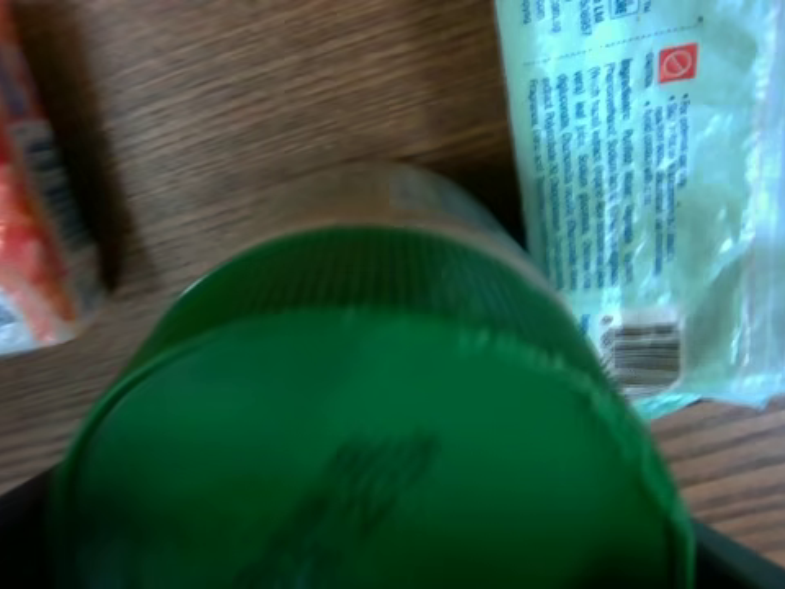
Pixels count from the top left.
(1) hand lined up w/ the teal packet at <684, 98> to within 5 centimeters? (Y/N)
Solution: N.
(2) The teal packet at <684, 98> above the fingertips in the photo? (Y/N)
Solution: Y.
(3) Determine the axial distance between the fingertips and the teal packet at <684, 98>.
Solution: About 2.0 centimeters.
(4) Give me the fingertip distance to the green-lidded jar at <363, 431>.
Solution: About 5.0 centimeters.
